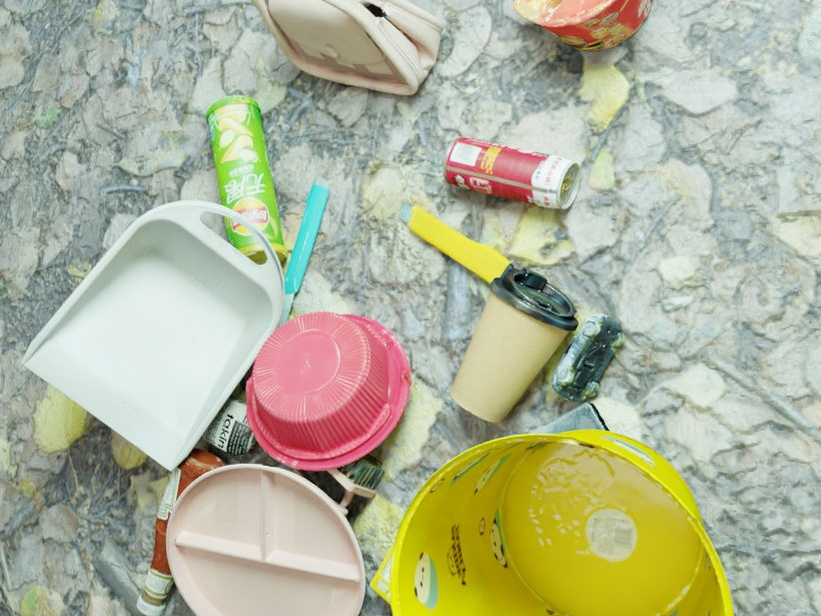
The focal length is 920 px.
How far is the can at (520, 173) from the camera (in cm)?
95.6
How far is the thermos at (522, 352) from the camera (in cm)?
90.9
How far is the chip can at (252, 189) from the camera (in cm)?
114.1
